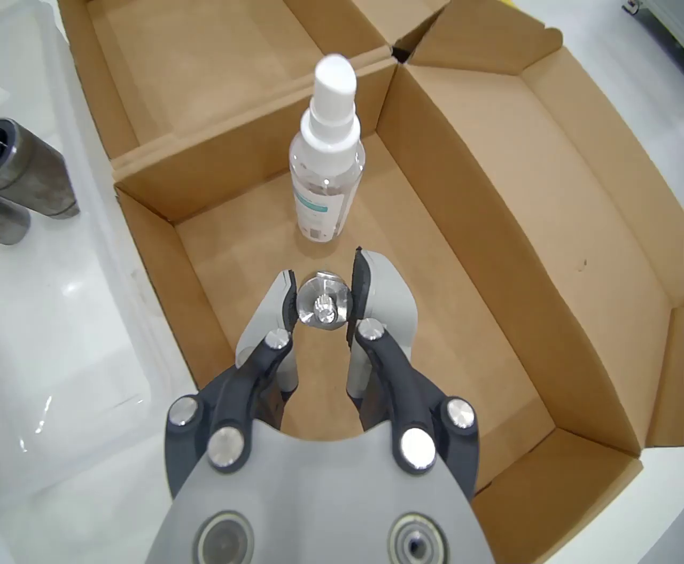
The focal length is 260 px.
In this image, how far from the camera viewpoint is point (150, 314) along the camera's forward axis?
0.384 feet

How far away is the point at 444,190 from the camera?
202mm

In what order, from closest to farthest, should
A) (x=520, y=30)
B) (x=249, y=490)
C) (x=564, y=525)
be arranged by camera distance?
(x=249, y=490) → (x=564, y=525) → (x=520, y=30)

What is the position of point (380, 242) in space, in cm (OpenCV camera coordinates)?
(4.3, -2.6, 22.3)

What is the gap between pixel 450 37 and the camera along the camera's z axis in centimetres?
17.8

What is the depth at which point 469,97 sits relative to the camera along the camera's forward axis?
198 millimetres

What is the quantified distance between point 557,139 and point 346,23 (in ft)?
0.805

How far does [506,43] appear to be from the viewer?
215 millimetres

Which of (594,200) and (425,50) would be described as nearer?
(425,50)

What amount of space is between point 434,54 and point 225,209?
20.7 centimetres

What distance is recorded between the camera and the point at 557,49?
25.6 centimetres

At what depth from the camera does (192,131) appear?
161mm

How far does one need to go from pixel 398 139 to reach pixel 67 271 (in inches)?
12.03

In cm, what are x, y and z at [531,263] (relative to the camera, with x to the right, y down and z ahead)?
(13.4, -0.6, 16.3)

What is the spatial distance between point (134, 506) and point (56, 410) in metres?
0.097

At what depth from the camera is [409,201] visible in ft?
0.758

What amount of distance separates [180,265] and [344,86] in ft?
0.535

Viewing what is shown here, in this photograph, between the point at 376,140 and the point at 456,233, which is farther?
the point at 376,140

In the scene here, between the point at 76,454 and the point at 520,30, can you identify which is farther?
the point at 520,30

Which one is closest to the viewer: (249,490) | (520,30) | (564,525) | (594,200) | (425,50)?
(249,490)

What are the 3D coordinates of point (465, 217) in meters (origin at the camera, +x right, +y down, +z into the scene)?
(0.106, -0.043, 0.195)

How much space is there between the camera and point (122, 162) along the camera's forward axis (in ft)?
0.506

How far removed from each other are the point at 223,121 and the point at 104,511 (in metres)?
0.302
